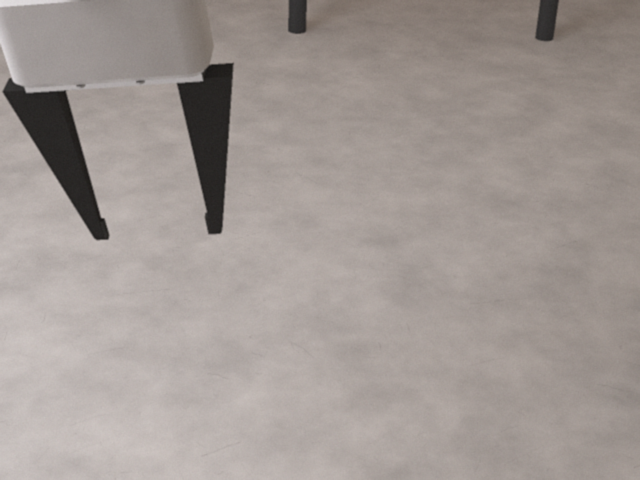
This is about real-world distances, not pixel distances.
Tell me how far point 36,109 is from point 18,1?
0.249ft

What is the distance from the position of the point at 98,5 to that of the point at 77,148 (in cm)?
11.0

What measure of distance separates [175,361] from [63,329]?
0.366 feet

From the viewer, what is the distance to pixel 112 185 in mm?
1171

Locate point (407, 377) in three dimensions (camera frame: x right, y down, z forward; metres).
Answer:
(0.073, 0.115, 0.887)

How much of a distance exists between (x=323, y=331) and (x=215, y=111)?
1.218ft

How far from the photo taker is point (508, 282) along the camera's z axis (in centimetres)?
102.1

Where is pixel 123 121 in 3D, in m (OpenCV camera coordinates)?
(-0.244, -0.147, 1.320)

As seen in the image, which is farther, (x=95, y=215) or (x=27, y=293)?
(x=27, y=293)

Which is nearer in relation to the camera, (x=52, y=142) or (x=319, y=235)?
(x=52, y=142)

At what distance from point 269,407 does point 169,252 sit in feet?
0.853

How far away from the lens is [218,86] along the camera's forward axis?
1.962 ft

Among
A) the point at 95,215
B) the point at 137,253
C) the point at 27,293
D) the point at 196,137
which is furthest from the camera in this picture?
the point at 137,253

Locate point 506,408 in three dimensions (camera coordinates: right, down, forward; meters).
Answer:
(0.150, 0.136, 0.855)

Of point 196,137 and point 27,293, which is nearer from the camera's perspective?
point 196,137

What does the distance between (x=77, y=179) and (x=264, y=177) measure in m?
0.558

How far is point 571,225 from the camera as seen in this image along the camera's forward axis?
1.122 meters

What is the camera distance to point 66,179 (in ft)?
2.128

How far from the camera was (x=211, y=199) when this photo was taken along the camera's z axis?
65.5 cm

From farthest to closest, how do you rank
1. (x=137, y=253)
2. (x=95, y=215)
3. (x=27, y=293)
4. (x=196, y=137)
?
(x=137, y=253) > (x=27, y=293) > (x=95, y=215) > (x=196, y=137)

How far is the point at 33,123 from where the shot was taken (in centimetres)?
62.1

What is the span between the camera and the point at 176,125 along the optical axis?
1315 mm

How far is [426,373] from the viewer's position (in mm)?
892
